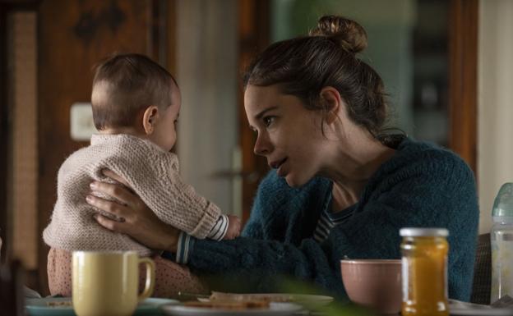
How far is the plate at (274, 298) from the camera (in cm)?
252.8
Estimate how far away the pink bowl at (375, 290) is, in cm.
243.6
